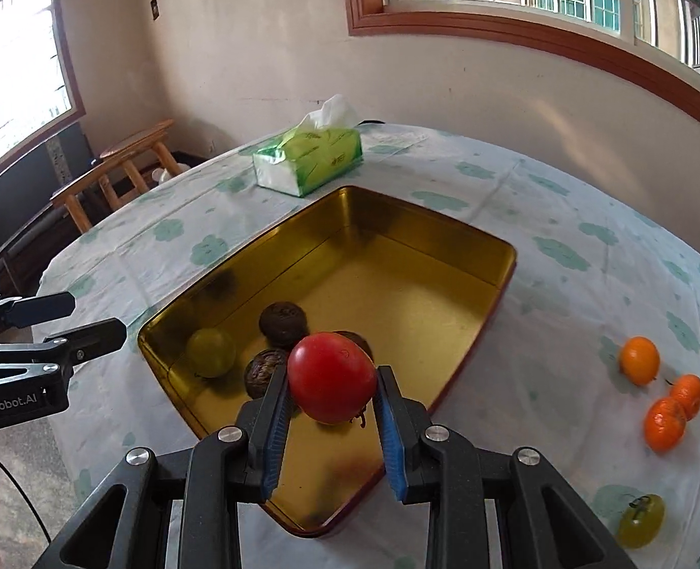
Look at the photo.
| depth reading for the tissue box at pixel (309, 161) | 36.4 cm. |
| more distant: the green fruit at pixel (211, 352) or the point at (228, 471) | The green fruit at pixel (211, 352). |
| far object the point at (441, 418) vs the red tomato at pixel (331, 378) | The point at (441, 418). |
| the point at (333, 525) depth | 10.0 cm. |
